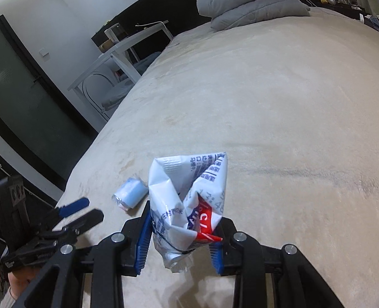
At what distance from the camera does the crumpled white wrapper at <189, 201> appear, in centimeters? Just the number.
7.2
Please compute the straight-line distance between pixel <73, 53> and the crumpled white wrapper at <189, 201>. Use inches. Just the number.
83.0
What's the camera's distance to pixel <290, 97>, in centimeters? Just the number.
23.7
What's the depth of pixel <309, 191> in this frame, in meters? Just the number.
0.145
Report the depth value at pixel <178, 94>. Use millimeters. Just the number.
421
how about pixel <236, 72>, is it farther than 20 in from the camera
nope
